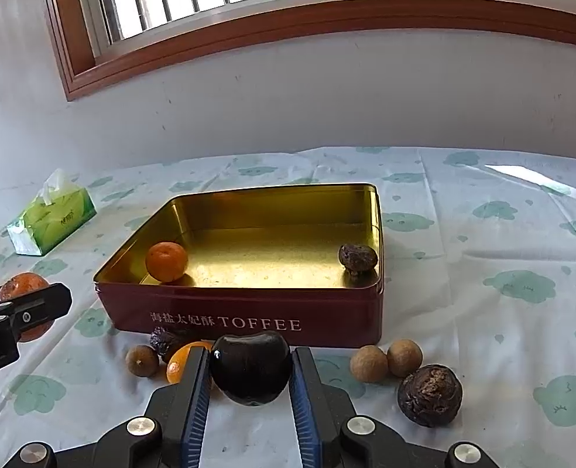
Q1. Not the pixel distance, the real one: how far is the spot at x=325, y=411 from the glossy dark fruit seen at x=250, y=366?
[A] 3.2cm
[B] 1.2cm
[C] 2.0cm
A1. A

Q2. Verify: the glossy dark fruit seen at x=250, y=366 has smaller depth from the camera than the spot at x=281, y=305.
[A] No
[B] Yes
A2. B

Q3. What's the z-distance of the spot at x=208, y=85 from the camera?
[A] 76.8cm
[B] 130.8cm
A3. A

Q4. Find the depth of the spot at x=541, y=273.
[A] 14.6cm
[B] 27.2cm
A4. B

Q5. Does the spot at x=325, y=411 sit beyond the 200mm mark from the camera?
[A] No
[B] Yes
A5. A

